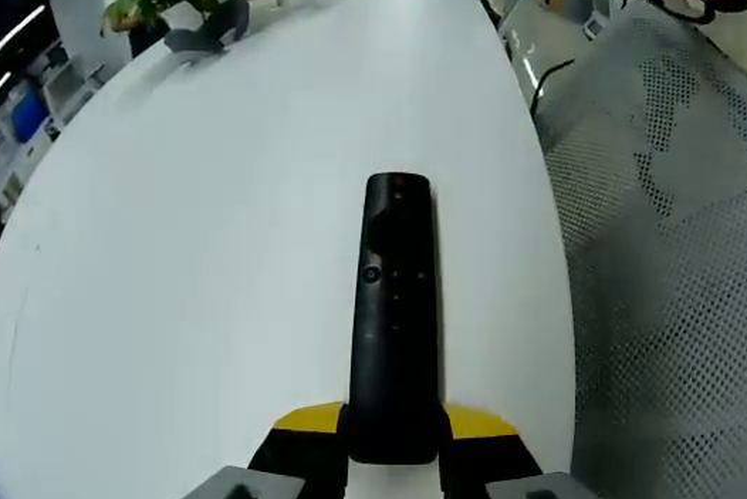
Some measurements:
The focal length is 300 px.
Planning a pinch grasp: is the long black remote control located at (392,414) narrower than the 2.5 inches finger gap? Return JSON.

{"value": true}

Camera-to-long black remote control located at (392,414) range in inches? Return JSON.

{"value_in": 4}

